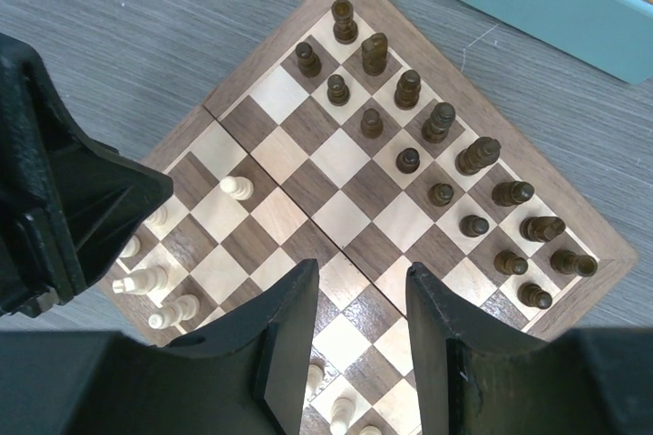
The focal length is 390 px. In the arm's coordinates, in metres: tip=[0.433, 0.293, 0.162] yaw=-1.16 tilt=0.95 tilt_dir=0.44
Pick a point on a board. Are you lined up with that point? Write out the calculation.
Board: at (338, 210)
Spot straight below the gripper: (367, 261)
Error right in the picture ~ -0.020 m
Error up in the picture ~ 0.035 m
Picture right, in the arm's axes = (cos(yaw), sin(yaw)) = (cos(-1.16), sin(-1.16)) = (0.399, -0.917)
Picture up, in the arm's axes = (-sin(yaw), cos(yaw)) = (0.917, 0.399)
Move = error right * picture right + error up * picture up = -0.020 * (0.399, -0.917) + 0.035 * (0.917, 0.399) = (0.024, 0.032) m
Target = tip + move = (0.433, 0.293) + (0.024, 0.032) = (0.457, 0.325) m
Distance to move = sqrt(0.024**2 + 0.032**2) = 0.040 m
Lined up (within 0.02 m)? 0.040 >= 0.02, so no
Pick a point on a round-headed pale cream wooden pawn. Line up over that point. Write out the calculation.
Round-headed pale cream wooden pawn: at (237, 186)
Spot straight below the gripper: (367, 261)
Error right in the picture ~ -0.082 m
Error up in the picture ~ 0.048 m
Picture right, in the arm's axes = (cos(yaw), sin(yaw)) = (cos(-1.16), sin(-1.16)) = (0.399, -0.917)
Picture up, in the arm's axes = (-sin(yaw), cos(yaw)) = (0.917, 0.399)
Move = error right * picture right + error up * picture up = -0.082 * (0.399, -0.917) + 0.048 * (0.917, 0.399) = (0.011, 0.094) m
Target = tip + move = (0.433, 0.293) + (0.011, 0.094) = (0.444, 0.387) m
Distance to move = sqrt(0.011**2 + 0.094**2) = 0.095 m
Lined up before the move (within 0.02 m)? 0.095 >= 0.02, so no
